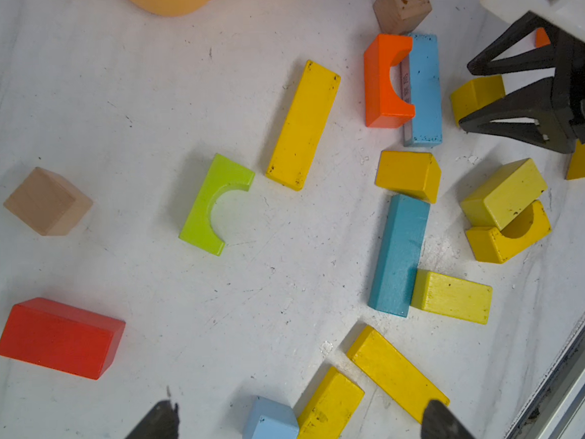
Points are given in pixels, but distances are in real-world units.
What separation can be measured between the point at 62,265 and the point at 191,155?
11.5 cm

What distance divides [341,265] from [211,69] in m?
0.176

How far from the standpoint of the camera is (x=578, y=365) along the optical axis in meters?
0.327

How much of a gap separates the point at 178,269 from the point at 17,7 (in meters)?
0.201

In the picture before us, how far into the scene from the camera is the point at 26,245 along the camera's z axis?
0.229 meters

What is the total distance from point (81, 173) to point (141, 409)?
0.164 m

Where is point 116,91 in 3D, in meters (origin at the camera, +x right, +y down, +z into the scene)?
(-0.127, -0.087, 0.245)

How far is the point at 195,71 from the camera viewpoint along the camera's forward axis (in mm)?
258

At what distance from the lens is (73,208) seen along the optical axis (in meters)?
0.217

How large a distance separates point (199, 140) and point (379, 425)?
259mm

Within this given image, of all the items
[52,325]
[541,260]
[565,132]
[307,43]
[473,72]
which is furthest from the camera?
[541,260]

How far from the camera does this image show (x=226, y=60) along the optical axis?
263 mm

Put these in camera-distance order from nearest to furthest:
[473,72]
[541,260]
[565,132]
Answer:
1. [565,132]
2. [473,72]
3. [541,260]

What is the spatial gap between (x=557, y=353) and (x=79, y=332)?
400 millimetres

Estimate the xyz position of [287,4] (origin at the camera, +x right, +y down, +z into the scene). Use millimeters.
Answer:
(-4, -162, 275)

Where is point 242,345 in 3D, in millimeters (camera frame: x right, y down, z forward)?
(-38, 90, 258)

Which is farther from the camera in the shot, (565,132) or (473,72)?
(473,72)

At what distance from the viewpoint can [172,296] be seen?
0.815 feet

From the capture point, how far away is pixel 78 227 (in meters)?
0.237

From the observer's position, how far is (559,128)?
230 mm

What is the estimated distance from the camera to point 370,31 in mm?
291

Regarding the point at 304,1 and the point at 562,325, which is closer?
the point at 304,1

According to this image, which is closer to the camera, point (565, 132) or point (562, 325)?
point (565, 132)
